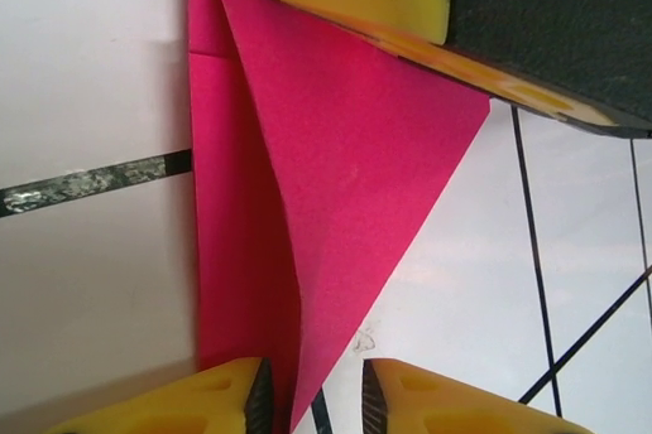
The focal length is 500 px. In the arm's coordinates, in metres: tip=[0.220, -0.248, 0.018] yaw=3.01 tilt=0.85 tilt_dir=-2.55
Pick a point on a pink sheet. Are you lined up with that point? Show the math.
Pink sheet: at (330, 144)
Where the gripper would land if it went straight down: (286, 369)
Gap right in the picture ≈ 0.010 m
Gap up in the picture ≈ 0.047 m
Picture right, in the arm's axes = (cos(yaw), sin(yaw)) = (cos(3.01), sin(3.01)) = (-0.991, 0.131)
Picture up, in the arm's axes = (-sin(yaw), cos(yaw)) = (-0.131, -0.991)
Move = gap right × picture right + gap up × picture up = 0.010 × (-0.991, 0.131) + 0.047 × (-0.131, -0.991) = (-0.016, -0.045) m
Goal = tip + move = (0.220, -0.248) + (-0.016, -0.045) = (0.204, -0.293) m
Length of the move = √((-0.016)² + (-0.045)²) = 0.048 m
Lined up (within 0.02 m)? 0.048 ≥ 0.02, so no
